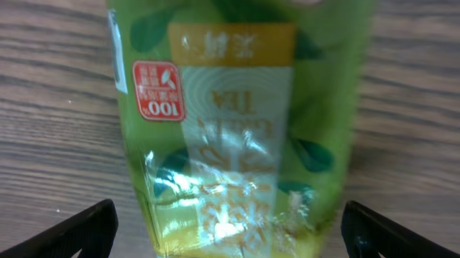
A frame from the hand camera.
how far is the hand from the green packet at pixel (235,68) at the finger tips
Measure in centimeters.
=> 6
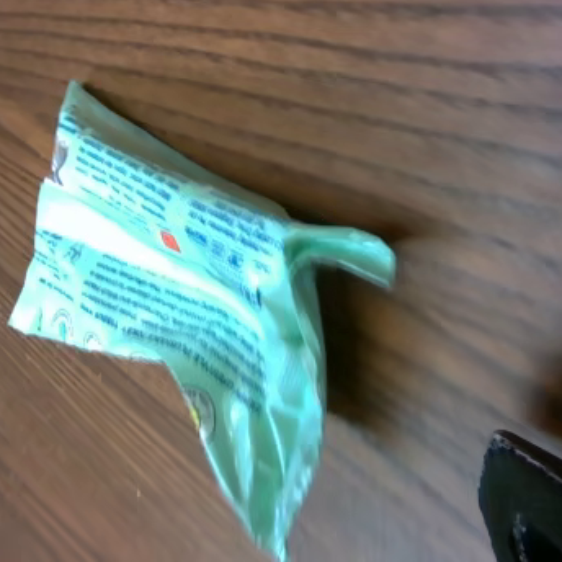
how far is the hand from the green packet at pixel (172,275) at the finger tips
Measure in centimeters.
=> 6
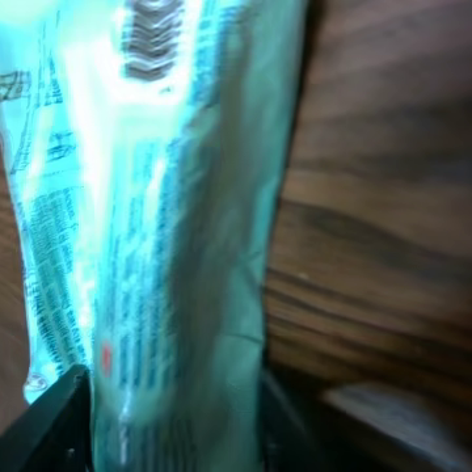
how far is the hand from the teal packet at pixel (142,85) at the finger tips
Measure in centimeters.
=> 6
